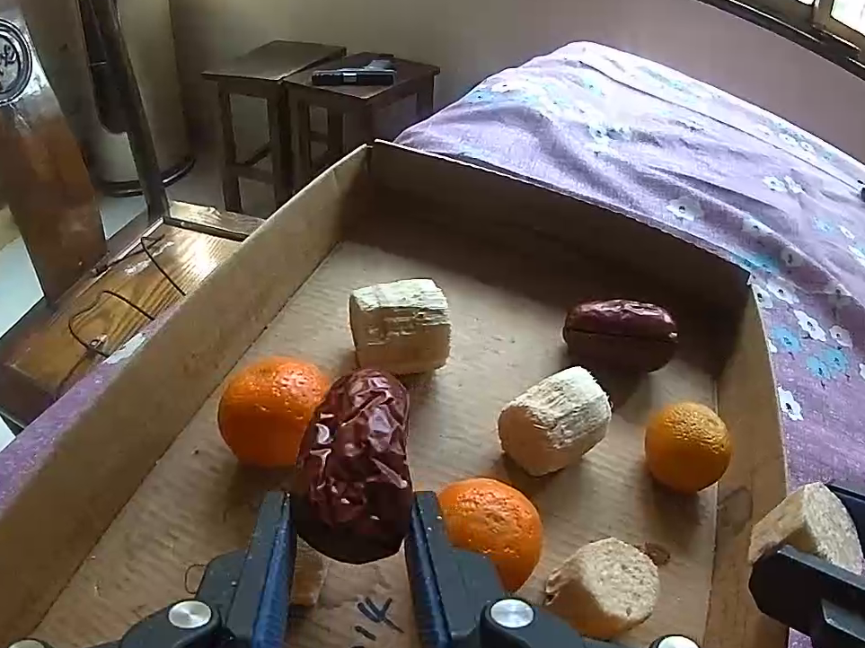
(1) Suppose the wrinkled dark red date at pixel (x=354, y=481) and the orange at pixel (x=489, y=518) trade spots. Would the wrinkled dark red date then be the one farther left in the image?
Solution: No
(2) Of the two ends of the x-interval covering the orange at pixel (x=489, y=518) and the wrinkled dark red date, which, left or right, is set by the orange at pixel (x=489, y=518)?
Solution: Right
